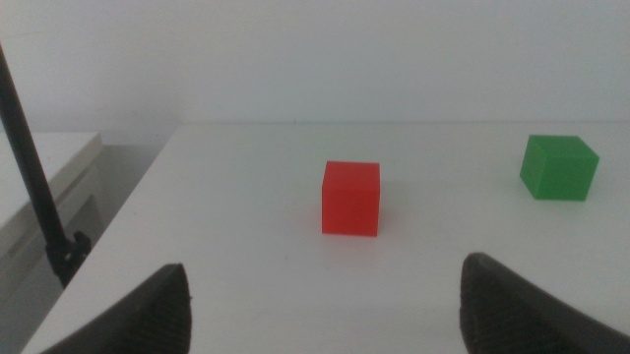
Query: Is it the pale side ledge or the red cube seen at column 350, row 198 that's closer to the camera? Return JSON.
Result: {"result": "red cube"}
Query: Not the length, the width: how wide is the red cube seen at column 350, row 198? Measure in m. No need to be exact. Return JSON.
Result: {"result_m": 0.05}
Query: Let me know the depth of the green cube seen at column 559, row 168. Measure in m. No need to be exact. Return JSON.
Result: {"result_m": 0.45}
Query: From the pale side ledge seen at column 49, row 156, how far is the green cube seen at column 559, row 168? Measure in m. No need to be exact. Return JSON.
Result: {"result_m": 0.60}
